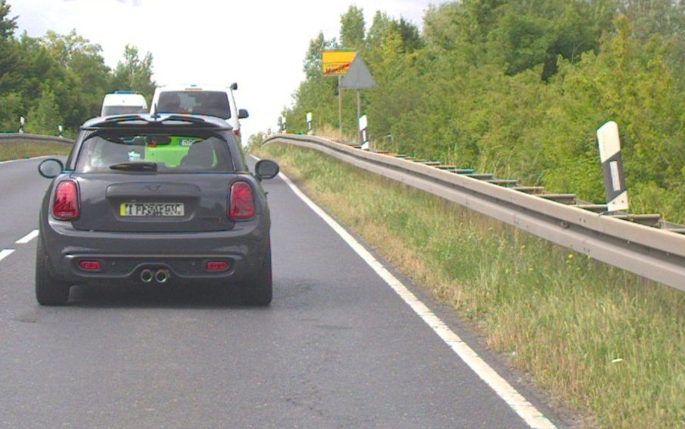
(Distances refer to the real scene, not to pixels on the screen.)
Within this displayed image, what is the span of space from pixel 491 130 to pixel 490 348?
28.3m

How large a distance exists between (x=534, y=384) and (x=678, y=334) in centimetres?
93

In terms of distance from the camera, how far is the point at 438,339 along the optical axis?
16.8 m

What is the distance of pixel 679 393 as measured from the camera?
39.3 ft

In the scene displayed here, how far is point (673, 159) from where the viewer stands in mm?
28981

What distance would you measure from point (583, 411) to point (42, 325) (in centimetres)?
578

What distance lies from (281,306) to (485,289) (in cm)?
178

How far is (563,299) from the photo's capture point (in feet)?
56.8

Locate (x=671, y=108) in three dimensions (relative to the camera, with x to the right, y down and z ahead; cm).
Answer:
(365, -117, 2906)

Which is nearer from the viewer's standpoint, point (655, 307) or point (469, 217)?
point (655, 307)

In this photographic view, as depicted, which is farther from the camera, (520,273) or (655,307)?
(520,273)

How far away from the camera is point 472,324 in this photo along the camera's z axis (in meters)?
17.9

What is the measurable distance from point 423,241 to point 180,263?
25.2ft

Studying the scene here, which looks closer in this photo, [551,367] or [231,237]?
[551,367]

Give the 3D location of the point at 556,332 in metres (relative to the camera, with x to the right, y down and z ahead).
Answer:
(1.26, 0.69, 15.43)

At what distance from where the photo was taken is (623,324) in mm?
15057

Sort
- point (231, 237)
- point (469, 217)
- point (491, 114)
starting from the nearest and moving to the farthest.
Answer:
point (231, 237)
point (469, 217)
point (491, 114)

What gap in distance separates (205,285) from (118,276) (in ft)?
2.11

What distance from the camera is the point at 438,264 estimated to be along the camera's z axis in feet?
75.1

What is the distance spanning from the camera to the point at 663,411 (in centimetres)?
1175

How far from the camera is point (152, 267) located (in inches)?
718

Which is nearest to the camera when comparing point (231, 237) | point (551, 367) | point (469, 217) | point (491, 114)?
point (551, 367)

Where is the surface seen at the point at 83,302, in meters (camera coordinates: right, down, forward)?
(-1.85, 0.63, 18.60)
